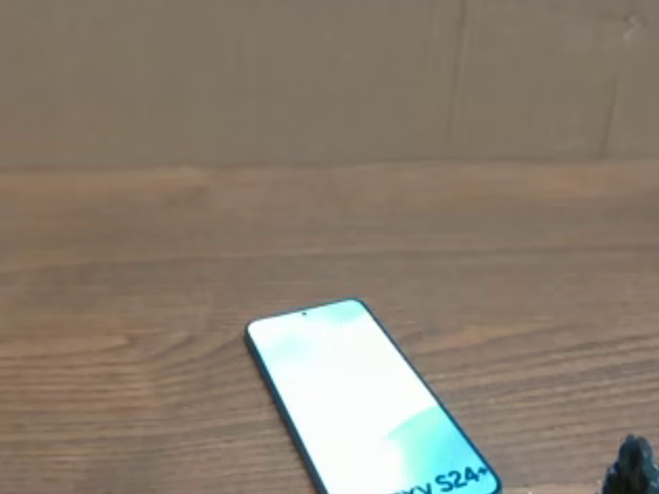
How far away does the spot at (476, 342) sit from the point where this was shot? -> 39.9 cm
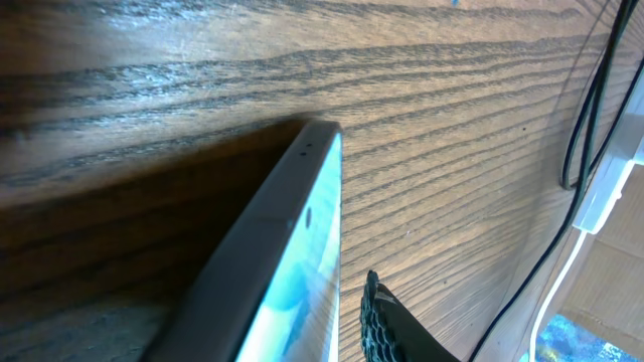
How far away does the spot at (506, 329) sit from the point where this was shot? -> 40.0 cm
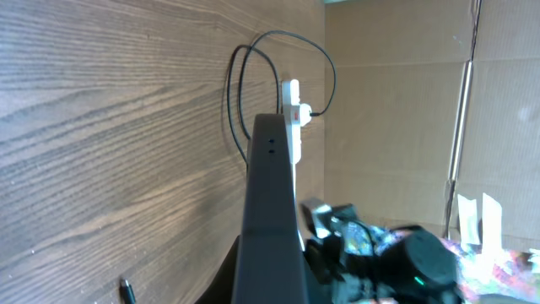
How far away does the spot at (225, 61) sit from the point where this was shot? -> 43.7 cm
